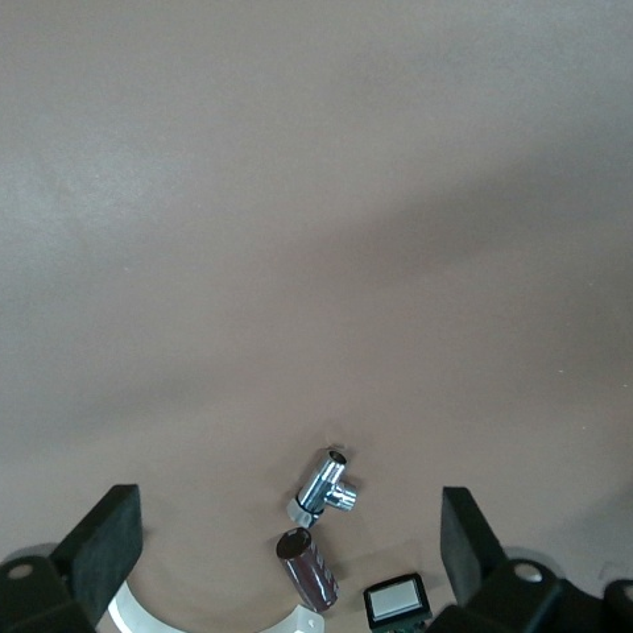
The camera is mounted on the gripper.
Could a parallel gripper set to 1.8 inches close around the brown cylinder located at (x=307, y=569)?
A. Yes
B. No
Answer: A
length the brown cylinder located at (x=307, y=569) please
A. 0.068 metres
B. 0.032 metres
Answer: A
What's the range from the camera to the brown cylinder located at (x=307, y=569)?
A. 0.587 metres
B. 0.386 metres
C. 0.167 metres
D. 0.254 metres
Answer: B
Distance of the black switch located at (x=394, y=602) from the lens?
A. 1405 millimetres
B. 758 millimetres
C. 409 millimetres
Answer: C
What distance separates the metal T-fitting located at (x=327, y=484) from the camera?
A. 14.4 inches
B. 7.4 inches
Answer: A
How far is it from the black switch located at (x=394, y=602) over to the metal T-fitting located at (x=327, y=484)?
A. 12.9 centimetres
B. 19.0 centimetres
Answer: A
